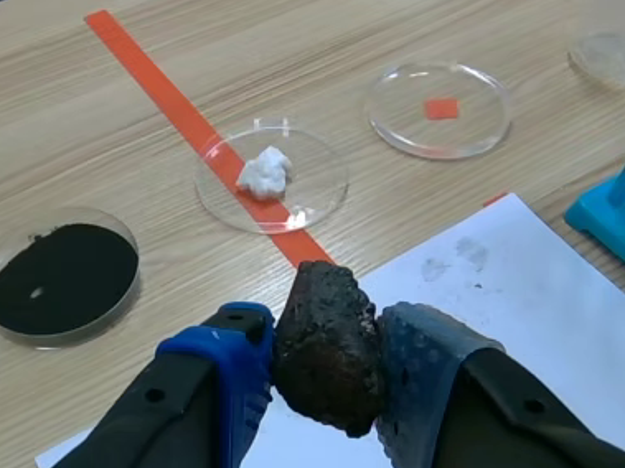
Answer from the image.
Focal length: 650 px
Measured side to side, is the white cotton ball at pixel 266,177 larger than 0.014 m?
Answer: yes
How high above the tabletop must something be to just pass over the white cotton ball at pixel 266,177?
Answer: around 0.017 m
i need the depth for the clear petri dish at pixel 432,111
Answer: around 0.423 m
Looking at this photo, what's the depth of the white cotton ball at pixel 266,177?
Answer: around 0.377 m
